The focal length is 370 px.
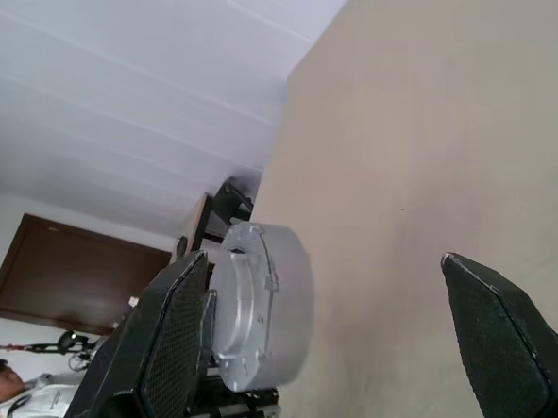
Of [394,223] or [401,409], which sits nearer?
[401,409]

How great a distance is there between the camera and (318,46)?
65.8 cm

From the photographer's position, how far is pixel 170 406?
72 millimetres

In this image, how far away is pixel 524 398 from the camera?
0.067 meters

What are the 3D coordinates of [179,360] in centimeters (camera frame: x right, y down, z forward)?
(-2.1, 3.3, 8.0)

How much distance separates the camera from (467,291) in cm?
9.0

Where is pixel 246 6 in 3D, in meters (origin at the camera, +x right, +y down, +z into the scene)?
(-0.061, -0.389, 0.710)

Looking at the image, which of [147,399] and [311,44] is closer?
[147,399]

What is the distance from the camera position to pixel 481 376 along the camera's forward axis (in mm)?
82

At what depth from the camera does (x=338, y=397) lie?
29.8 cm

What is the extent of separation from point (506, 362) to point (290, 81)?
0.762m

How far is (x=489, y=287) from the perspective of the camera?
0.081 m

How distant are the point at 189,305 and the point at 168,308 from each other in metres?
0.014

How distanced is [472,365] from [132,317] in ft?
0.254

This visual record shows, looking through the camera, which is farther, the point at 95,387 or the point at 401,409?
the point at 401,409

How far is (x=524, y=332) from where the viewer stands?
70mm
